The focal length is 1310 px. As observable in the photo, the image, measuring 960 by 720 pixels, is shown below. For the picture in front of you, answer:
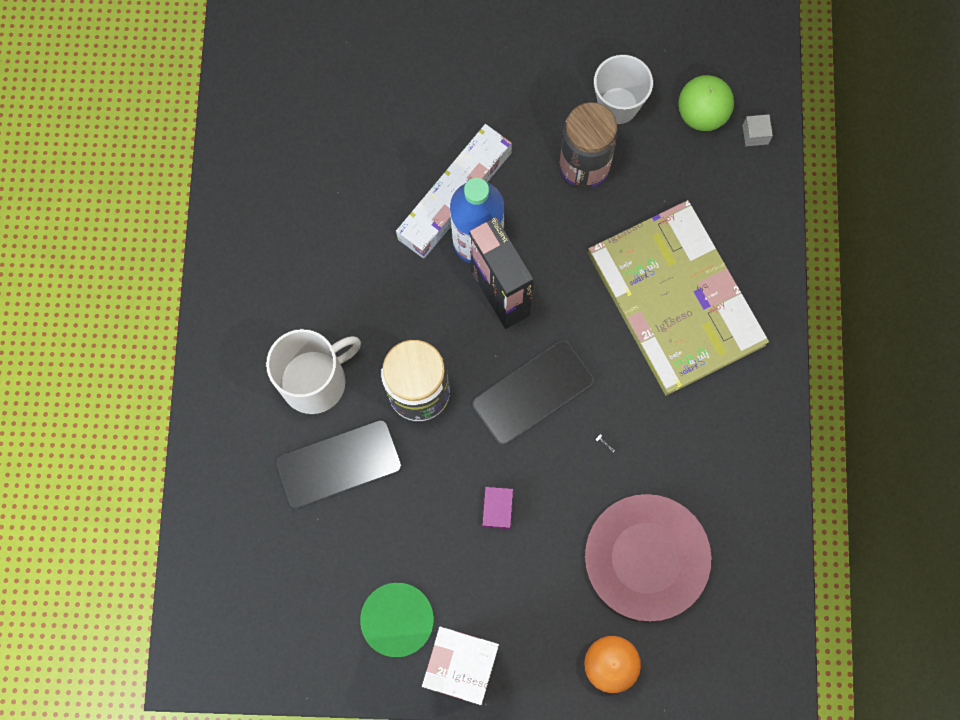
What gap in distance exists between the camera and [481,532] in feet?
5.613

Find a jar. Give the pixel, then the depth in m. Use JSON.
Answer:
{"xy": [416, 380], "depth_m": 1.620}

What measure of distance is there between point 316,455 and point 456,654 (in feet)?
1.218

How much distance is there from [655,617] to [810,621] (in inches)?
7.95

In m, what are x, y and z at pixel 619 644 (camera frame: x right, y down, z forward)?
(0.173, 0.353, 1.622)

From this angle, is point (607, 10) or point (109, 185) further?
point (109, 185)

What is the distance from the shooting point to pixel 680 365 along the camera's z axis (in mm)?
1739

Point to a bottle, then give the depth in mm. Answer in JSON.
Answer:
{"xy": [473, 212], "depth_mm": 1638}

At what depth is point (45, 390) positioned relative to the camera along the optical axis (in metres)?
2.585

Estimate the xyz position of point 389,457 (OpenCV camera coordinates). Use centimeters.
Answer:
(-11.9, 12.9, 172.6)

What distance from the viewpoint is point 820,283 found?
262.1cm

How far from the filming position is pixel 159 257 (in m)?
2.647

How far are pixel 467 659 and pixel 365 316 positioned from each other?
0.516 metres

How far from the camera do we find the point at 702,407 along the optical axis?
5.730 ft

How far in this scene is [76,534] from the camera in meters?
2.519

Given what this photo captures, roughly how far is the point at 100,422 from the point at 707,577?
4.520 feet

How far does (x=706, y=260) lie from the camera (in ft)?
5.813

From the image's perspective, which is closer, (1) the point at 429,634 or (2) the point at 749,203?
(1) the point at 429,634

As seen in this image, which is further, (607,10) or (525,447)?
(607,10)
